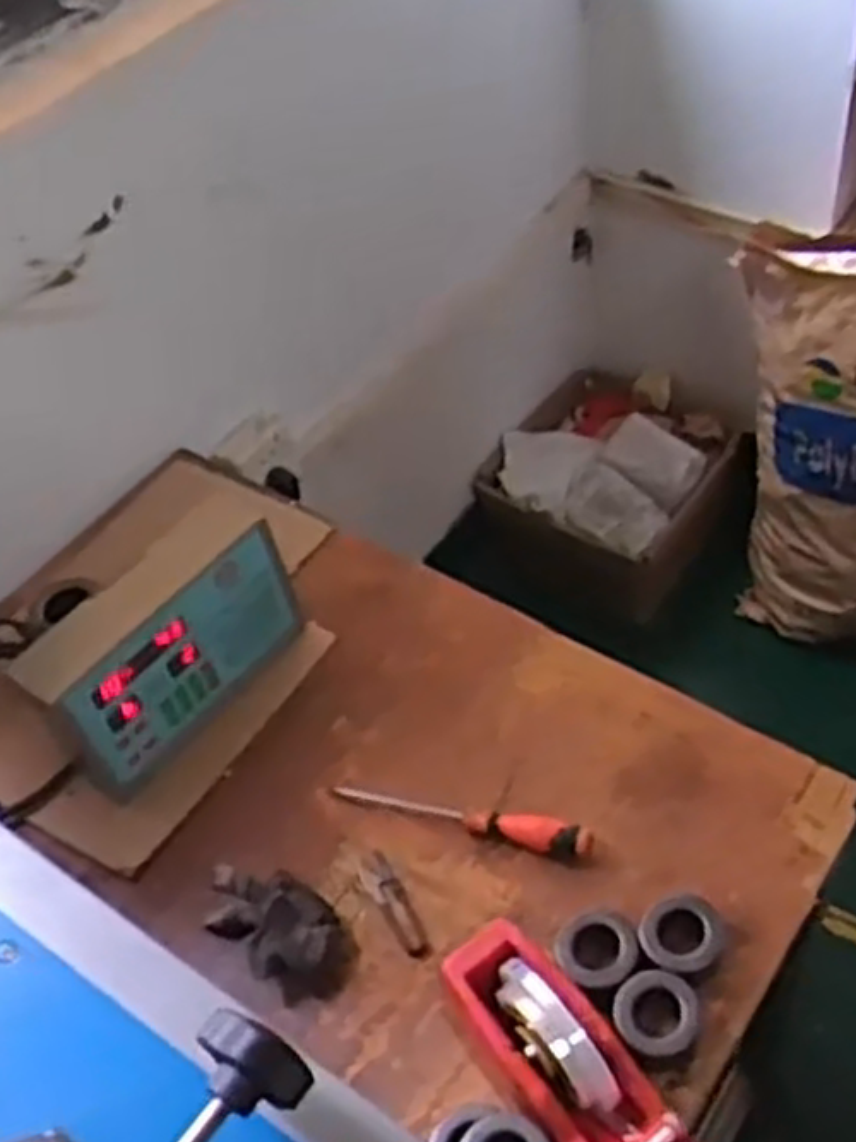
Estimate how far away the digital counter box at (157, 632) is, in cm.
102.4
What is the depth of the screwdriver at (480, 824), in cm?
98.1
